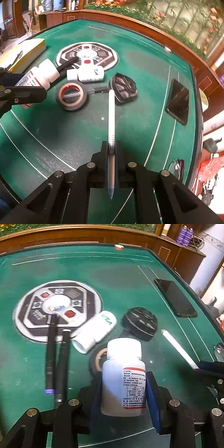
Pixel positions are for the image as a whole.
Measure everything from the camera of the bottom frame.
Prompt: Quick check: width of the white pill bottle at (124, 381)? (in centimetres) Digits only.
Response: 3.3

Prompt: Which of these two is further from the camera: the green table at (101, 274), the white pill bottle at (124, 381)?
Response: green table

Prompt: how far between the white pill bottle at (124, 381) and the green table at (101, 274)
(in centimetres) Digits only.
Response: 35.7

